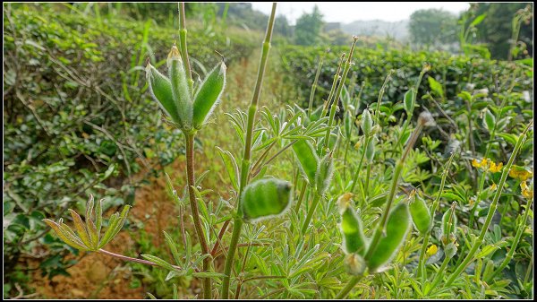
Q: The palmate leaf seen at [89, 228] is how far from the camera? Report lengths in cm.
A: 30.4
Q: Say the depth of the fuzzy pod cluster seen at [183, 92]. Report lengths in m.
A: 0.275
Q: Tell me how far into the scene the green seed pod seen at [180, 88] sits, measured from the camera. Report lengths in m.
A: 0.274
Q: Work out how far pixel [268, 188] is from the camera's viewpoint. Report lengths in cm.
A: 25.2
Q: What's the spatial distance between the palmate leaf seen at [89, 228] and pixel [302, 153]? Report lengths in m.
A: 0.152
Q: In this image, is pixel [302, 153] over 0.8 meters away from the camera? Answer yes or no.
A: No
